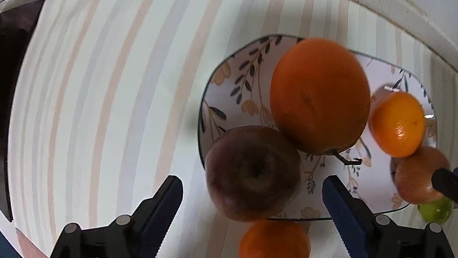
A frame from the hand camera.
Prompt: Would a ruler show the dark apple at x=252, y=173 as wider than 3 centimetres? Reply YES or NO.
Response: YES

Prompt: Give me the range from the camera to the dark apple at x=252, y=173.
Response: Along the camera's viewing axis, the dark apple at x=252, y=173 is 10.8 centimetres out.

